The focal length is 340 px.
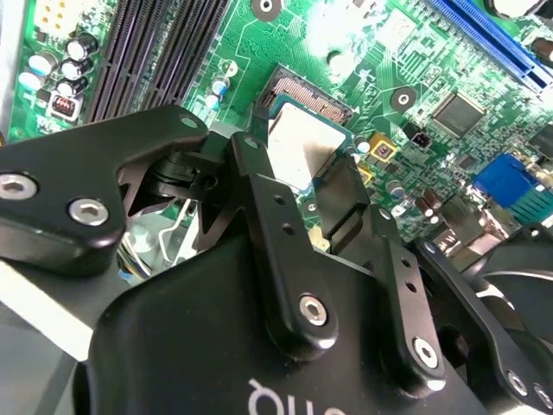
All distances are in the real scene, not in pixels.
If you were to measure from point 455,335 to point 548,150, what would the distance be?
0.382 feet

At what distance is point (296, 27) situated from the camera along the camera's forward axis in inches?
5.50

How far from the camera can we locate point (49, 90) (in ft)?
0.500

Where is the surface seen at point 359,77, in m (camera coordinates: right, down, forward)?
(0.038, -0.058, 0.154)

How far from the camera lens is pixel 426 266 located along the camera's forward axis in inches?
4.85

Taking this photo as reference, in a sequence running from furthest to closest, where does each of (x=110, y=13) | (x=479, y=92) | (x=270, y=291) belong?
(x=479, y=92) → (x=110, y=13) → (x=270, y=291)

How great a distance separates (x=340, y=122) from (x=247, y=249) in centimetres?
10.3

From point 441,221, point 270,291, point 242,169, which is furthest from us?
point 441,221

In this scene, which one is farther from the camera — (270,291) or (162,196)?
(162,196)

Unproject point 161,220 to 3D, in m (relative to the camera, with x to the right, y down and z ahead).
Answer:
(-0.071, 0.009, 0.214)

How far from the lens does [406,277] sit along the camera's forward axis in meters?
0.096

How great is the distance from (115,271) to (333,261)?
0.180ft

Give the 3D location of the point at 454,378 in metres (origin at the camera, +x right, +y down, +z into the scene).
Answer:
(0.045, 0.043, 0.084)

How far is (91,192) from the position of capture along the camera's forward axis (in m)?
0.068

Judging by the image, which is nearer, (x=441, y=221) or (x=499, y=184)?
(x=499, y=184)

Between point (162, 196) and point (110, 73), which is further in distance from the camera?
point (110, 73)

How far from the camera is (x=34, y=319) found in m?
0.062

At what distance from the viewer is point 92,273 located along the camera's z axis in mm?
66

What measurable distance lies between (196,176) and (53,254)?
0.055 metres

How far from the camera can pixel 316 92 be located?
155mm

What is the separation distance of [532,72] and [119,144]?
165mm

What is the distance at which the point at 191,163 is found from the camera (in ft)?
0.351

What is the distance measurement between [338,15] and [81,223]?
4.96 inches
